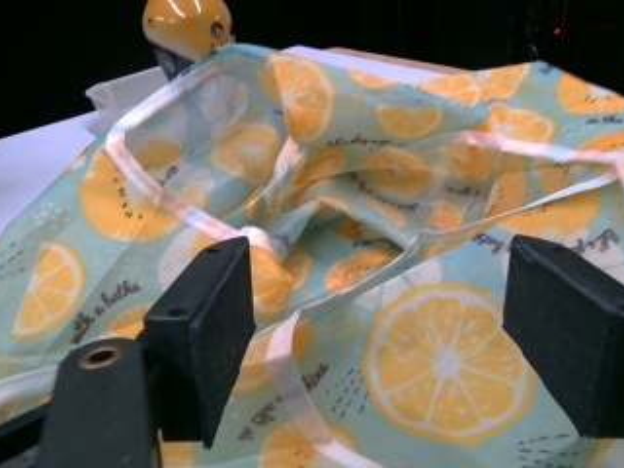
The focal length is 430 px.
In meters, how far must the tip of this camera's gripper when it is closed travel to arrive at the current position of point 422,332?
0.051

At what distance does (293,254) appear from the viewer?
0.903 ft

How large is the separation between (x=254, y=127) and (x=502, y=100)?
0.142m

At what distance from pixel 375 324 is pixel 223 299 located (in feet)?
0.271

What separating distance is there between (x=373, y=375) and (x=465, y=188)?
0.484ft

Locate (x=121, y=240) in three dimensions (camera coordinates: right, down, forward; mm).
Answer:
(-74, 3, 172)

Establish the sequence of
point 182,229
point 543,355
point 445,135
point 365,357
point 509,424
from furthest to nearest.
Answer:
1. point 445,135
2. point 182,229
3. point 365,357
4. point 509,424
5. point 543,355

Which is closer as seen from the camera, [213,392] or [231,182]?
[213,392]

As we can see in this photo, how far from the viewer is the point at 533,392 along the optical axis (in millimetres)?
125

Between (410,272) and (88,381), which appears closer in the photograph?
(88,381)

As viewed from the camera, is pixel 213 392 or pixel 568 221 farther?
pixel 568 221

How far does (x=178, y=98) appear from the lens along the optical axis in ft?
0.756

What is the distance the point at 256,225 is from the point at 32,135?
43.3cm

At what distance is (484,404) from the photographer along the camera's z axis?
0.422 ft

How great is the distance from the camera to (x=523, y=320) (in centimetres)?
9.0

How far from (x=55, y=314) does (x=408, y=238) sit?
0.164 metres

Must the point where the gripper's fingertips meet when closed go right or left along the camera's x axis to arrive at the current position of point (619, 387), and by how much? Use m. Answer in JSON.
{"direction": "right", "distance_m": 0.034}

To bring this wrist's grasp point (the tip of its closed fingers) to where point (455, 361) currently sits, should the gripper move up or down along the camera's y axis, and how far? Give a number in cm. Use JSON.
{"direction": "down", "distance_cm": 3.7}

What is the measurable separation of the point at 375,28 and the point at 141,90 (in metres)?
1.161

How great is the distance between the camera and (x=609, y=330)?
6.5 centimetres

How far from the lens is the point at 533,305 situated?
8.6cm

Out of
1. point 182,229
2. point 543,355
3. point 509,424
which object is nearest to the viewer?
point 543,355

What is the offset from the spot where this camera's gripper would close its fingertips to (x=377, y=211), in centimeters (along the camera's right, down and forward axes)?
(2.2, -2.0, 13.5)

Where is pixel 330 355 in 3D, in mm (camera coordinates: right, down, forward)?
(7, 43, 148)

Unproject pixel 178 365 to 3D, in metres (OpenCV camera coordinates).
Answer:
(-0.021, 0.021, 0.069)

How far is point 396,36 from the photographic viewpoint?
1.510 metres

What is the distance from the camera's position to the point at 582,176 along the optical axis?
16.8 centimetres
